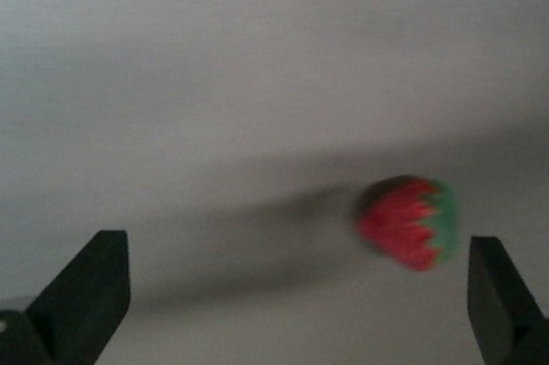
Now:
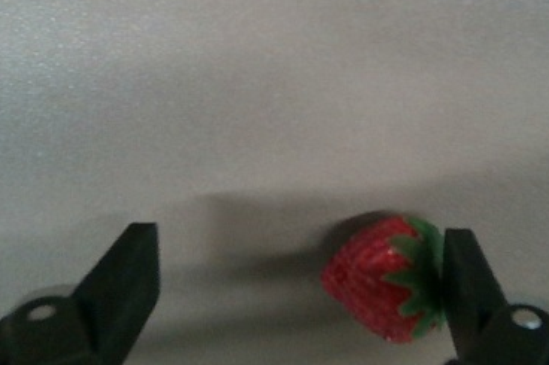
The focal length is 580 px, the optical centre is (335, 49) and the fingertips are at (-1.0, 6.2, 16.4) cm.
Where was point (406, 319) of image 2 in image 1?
[430, 250]
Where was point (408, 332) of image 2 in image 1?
[429, 262]
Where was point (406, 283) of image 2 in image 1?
[428, 224]
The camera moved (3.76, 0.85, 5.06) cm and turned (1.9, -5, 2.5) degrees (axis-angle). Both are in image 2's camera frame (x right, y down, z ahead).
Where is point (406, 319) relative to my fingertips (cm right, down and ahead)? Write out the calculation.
In image 1: (430, 250)
Lens distortion: small
Corrected for the turn = (430, 250) rotated by (-1.9, 5, -2.5) degrees = (494, 270)
Disparity in x = 494 − 406 = 88 px
Pixels from centre = 494 − 335 = 159 px
Depth = (focal length × move right − pixels from centre × move ahead) ÷ disparity = (580 × 3.76 − 159 × 5.06) ÷ 88 = (2180.8 − 804.54) ÷ 88 = 1376.26 ÷ 88 = 15.6 cm
Right of the camera = (x − centre x) × depth ÷ focal length = (406 − 335) × 15.6 ÷ 580 = 1.9 cm
Down from the camera = (y − centre y) × depth ÷ focal length = (319 − 49) × 15.6 ÷ 580 = 7.3 cm
From the fingertips = (right, down, depth) − fingertips = (1.9, 7.3, 15.6) − (-1.0, 6.2, 16.4) = (2.9, 1.1, -0.8) cm
Between the fingers? maybe
